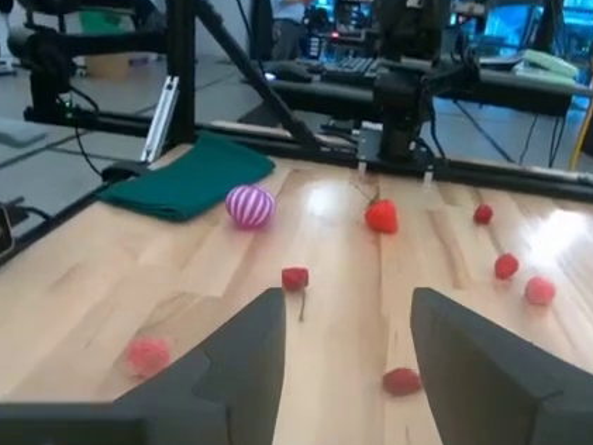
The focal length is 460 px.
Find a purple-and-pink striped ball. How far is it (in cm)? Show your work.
Location: (251, 200)
Endpoints: (233, 189), (266, 221)
Size in the image = sqrt((266 - 233)^2 + (221 - 189)^2) = 46 px
Actual size: about 5.2 cm
Distance from the camera = focal length * actual size / size in the image = 460 * 5.2 / 46 = 52.0 cm
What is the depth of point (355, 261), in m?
0.469
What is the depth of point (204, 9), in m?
0.684
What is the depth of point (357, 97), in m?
1.032
